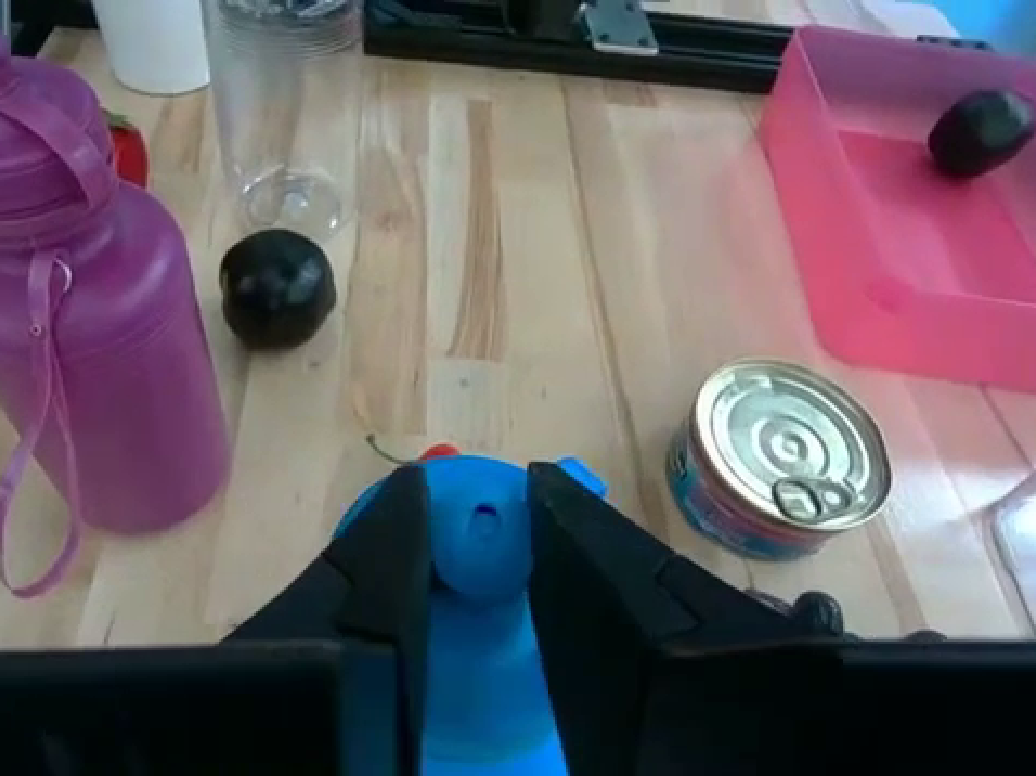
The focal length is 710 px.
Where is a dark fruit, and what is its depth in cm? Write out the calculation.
Location: (278, 287)
Edges: (265, 230), (289, 347)
Apparent size = √((289 − 265)² + (347 − 230)²) = 119 px
Physical size ≈ 5.6 cm
Distance = focal length × physical size / apparent size = 710 × 5.6 / 119 = 33.4 cm
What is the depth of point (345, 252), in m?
0.401
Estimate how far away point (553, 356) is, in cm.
37.2
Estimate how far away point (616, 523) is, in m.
0.084
